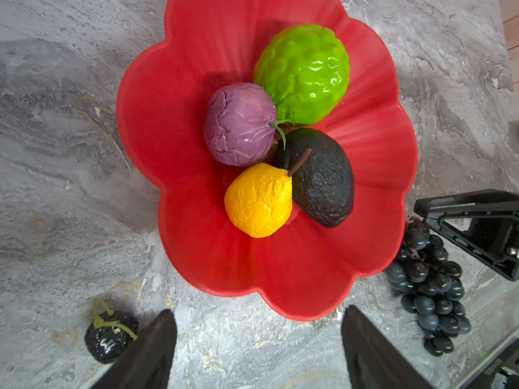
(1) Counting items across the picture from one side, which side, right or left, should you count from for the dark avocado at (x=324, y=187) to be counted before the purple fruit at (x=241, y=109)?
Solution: right
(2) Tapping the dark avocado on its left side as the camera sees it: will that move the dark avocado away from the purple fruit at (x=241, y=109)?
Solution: yes
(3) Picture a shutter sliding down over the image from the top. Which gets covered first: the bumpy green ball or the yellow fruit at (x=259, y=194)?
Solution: the bumpy green ball
